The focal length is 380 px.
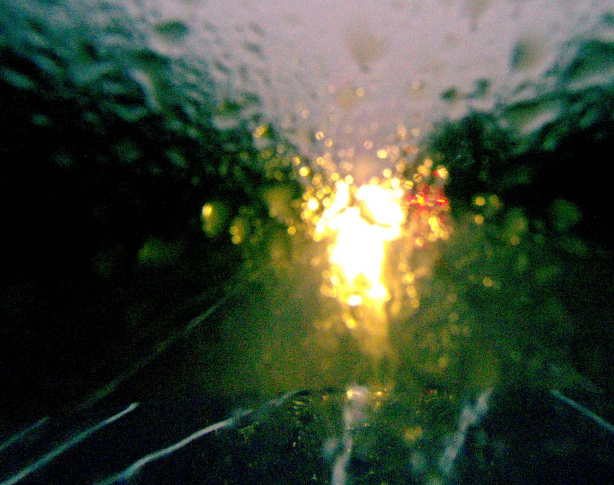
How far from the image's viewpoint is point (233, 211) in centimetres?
2215

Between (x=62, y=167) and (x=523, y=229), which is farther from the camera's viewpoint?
(x=523, y=229)

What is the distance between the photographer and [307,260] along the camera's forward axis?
382 inches

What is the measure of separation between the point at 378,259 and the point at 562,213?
12299 mm

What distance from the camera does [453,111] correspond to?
134ft

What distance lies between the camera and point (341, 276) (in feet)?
25.7

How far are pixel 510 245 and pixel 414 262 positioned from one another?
3865 millimetres

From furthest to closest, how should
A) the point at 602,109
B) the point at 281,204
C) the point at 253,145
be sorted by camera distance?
the point at 253,145
the point at 281,204
the point at 602,109

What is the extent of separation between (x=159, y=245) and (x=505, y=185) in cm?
2291

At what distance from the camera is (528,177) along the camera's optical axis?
71.2 feet

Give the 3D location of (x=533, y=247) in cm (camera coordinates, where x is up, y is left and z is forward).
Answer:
(-17, -642, 1006)

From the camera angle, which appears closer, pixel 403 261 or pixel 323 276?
pixel 323 276

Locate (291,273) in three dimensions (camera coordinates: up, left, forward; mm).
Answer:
(-652, 310, 8355)

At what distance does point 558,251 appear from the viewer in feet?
29.7

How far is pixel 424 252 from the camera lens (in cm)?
1028

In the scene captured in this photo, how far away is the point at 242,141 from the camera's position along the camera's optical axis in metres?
41.4

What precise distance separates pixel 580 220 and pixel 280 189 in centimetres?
2482

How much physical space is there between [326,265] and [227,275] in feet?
7.23

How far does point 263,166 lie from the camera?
33442mm

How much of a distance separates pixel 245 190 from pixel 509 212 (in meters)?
16.3

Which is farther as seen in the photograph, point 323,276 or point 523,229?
point 523,229

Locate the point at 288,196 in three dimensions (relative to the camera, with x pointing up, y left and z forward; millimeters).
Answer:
(4066, 1556, 33625)

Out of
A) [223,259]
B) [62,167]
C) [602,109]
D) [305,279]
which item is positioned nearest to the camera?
[305,279]
